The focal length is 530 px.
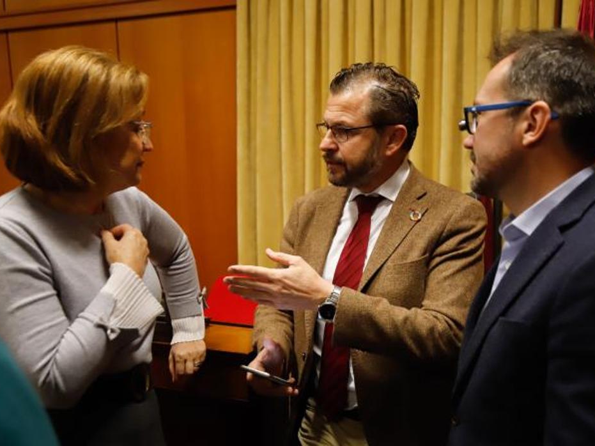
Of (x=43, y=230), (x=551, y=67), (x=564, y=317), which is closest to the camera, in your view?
(x=564, y=317)

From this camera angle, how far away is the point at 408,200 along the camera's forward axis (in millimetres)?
1585

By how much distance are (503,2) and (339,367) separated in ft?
5.73

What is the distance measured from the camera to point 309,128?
2679mm

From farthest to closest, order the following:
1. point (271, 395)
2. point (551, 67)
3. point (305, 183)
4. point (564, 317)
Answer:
point (305, 183) → point (271, 395) → point (551, 67) → point (564, 317)

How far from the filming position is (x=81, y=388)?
1.19 m

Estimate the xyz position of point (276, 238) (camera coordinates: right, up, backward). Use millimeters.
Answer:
(-111, -81, -2861)

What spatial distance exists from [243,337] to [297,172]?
942 millimetres

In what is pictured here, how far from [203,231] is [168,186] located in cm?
35

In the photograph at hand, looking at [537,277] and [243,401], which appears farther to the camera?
[243,401]

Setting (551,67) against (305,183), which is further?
(305,183)

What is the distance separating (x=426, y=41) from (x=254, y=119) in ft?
3.24

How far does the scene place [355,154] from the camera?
5.35 ft

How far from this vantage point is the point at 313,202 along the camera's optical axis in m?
1.80

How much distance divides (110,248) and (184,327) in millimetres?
519

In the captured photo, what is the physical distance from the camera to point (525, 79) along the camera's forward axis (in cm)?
105

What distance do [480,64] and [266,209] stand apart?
4.25 ft

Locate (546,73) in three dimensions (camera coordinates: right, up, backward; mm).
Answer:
(503, 302, -1028)

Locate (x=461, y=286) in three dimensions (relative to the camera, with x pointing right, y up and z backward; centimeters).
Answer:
(46, -18, -145)

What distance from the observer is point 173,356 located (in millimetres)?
1719

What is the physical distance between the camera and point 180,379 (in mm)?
2071

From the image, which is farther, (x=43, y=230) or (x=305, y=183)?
(x=305, y=183)

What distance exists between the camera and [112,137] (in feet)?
4.33
